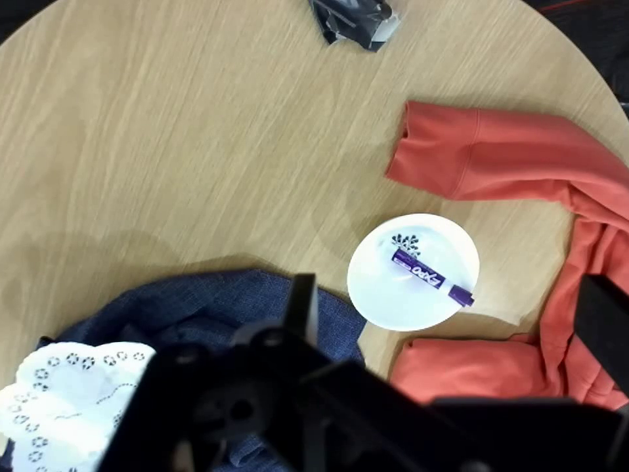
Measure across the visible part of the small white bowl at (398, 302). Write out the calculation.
Real span ≈ 15.2 cm
Opposite edges: (348, 293), (477, 251)
Span in pixels = √((477 − 348)² + (293 − 251)²) = 136 px
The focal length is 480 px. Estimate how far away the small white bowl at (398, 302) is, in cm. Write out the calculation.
Distance = focal length × real span / span in pixels = 480 × 15.2 / 136 = 53.6 cm
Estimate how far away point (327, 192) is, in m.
0.539
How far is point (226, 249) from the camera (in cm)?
55.2
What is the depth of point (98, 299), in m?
0.552
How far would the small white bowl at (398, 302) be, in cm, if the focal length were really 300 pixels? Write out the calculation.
Distance = focal length × real span / span in pixels = 300 × 15.2 / 136 = 33.5 cm
